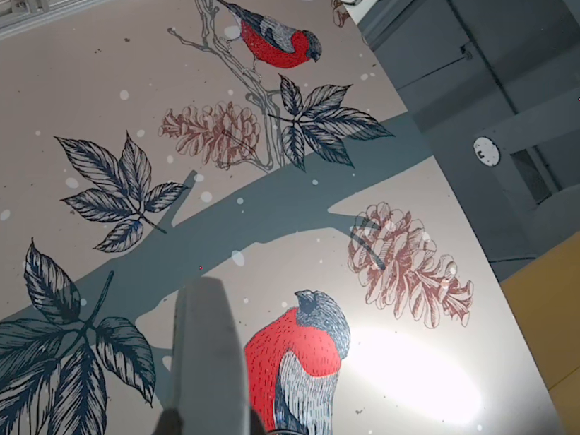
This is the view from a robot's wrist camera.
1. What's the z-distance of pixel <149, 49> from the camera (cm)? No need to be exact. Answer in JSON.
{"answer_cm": 77}
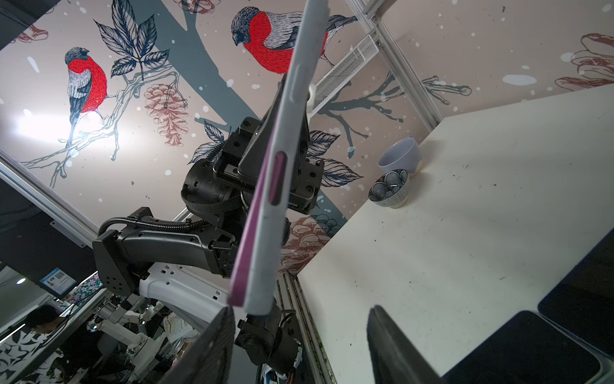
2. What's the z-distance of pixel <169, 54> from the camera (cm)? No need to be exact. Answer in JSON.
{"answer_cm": 61}
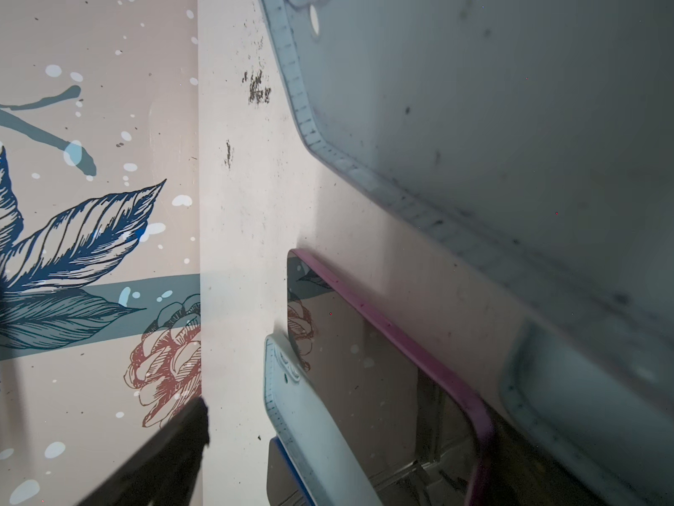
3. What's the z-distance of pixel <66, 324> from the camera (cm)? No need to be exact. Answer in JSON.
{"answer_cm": 40}
